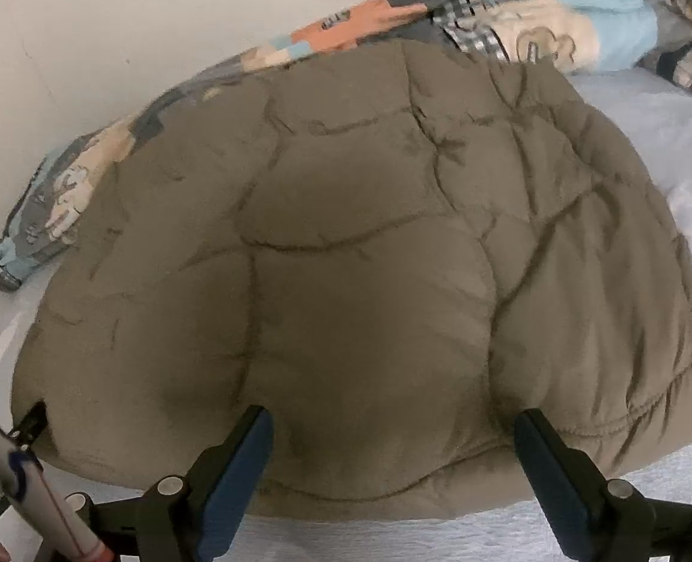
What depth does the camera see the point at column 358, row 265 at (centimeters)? 15.2
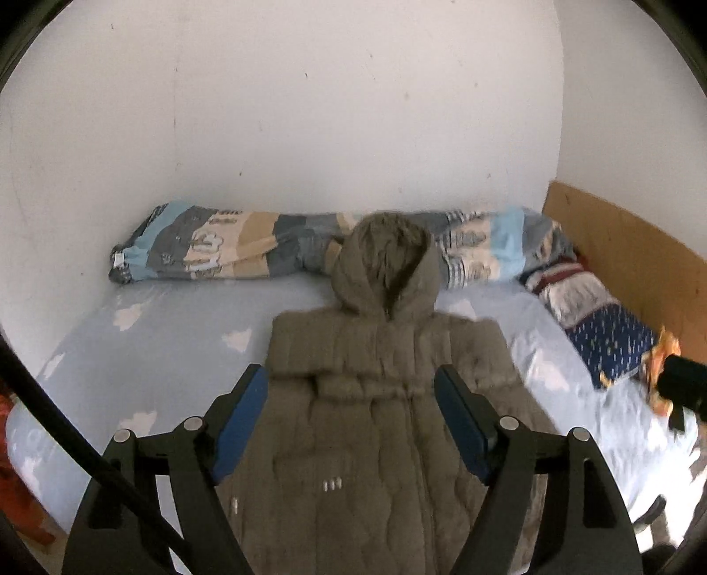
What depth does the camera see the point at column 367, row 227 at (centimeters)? 67.3
